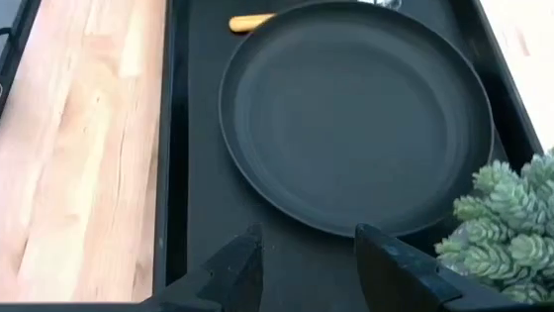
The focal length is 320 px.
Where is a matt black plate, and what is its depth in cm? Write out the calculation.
Pixel: (357, 120)
Edge pixels: (237, 50), (469, 187)
Span in pixels = √((469 − 237)² + (187 − 50)²) = 269 px
Physical span ≈ 24.8 cm
Distance = focal length × physical span ÷ span in pixels = 320 × 24.8 ÷ 269 = 29.5 cm
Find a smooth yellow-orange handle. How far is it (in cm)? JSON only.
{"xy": [242, 24], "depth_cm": 35.5}
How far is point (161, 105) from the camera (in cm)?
29.6
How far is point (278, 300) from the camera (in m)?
0.259
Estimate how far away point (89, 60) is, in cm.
33.5
